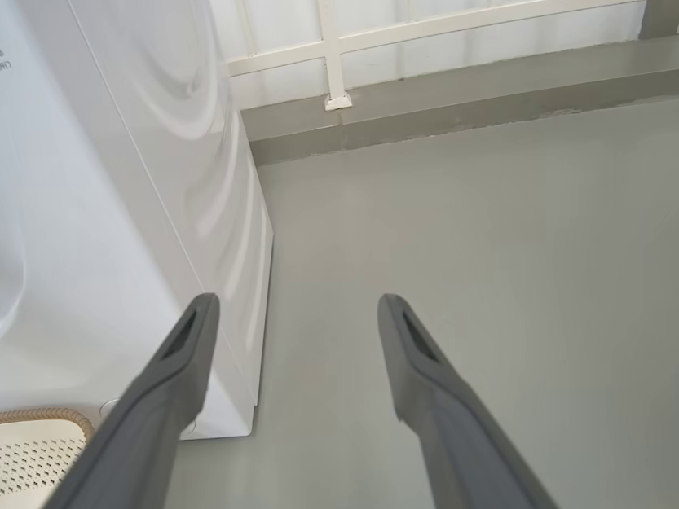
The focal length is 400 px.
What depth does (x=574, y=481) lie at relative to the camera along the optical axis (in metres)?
0.437

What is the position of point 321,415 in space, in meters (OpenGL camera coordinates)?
(-0.025, -0.213, -0.519)

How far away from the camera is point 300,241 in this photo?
81.7cm

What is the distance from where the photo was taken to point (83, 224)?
26.5 centimetres

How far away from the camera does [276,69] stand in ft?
3.817

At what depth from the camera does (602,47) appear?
1.229 m

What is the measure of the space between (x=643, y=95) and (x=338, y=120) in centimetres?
73.8

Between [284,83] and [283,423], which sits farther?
[284,83]

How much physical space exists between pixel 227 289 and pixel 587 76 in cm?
106.8

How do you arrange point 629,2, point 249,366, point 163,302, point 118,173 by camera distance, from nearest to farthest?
point 118,173, point 163,302, point 249,366, point 629,2

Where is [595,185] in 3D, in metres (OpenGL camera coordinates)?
(0.486, 0.132, -0.841)

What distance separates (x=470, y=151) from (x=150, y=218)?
871mm

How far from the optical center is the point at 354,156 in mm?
1072

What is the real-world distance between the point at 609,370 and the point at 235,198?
0.534 m

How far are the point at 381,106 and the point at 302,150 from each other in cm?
24.0

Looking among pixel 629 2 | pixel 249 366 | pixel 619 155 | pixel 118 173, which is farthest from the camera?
pixel 629 2

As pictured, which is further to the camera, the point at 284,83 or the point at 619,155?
the point at 284,83

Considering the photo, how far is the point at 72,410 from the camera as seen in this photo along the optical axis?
38.9cm

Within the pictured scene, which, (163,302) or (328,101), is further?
(328,101)

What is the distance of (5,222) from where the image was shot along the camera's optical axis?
27.4 centimetres

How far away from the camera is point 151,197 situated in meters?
0.302

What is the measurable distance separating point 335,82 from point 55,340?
98.6 cm

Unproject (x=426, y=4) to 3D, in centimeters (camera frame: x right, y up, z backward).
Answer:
(21.8, 64.1, -108.9)
